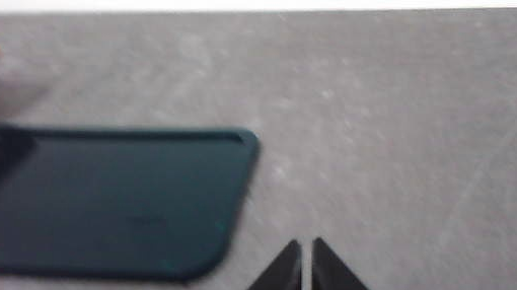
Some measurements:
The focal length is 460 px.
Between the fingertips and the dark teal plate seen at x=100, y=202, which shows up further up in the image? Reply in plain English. The dark teal plate seen at x=100, y=202 is further up in the image.
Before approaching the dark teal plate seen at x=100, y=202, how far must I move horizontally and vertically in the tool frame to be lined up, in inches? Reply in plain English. Aligning the claw with the dark teal plate seen at x=100, y=202 in the gripper frame takes 5.8 in to the left and 3.4 in down.
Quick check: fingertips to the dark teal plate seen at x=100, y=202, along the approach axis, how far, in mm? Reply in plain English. For the fingertips to be even with the dark teal plate seen at x=100, y=202, the arm must advance 191 mm.
